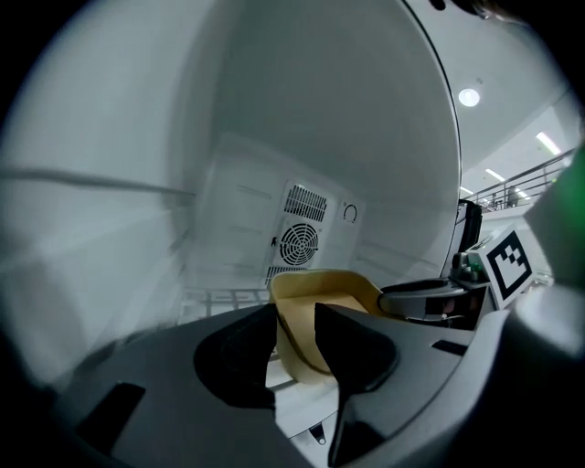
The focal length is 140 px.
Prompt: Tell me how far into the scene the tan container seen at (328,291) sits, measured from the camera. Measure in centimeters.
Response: 17.0 centimeters

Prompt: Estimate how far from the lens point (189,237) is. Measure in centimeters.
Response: 15.5 centimeters

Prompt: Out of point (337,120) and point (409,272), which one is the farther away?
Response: Point (409,272)

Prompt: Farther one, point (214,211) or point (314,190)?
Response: Point (314,190)

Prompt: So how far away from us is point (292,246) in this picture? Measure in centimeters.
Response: 24.3 centimeters

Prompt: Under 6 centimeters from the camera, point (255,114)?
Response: No

